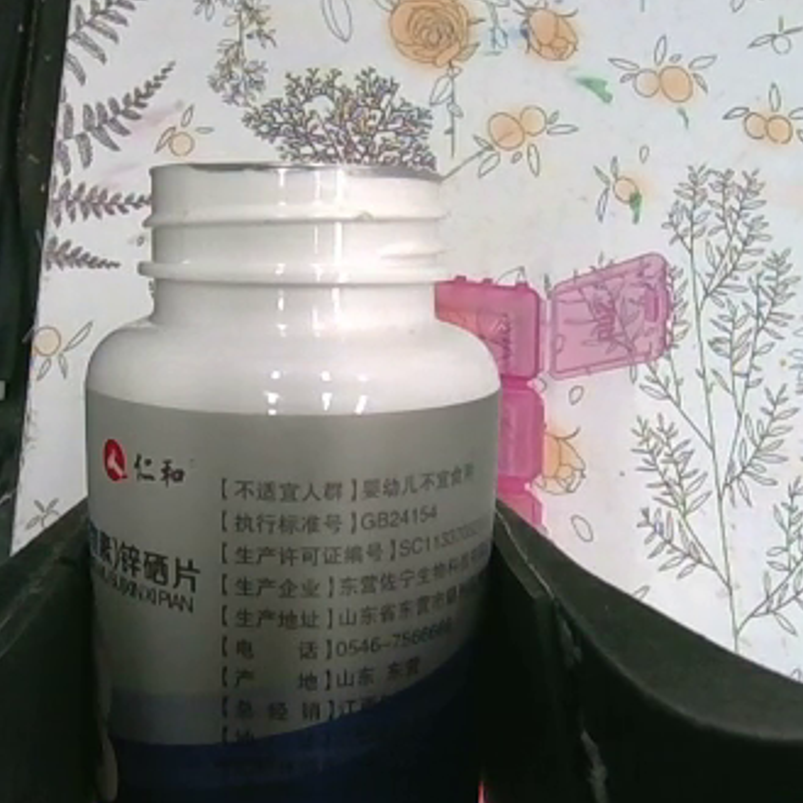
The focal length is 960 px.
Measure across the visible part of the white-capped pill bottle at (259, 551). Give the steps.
Actual size ≈ 4.5 cm
Edges: (93, 551), (486, 551)
Size in pixels = 486 - 93 = 393 px
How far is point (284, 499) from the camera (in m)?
0.096
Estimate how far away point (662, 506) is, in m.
0.280
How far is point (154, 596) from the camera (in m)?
0.102
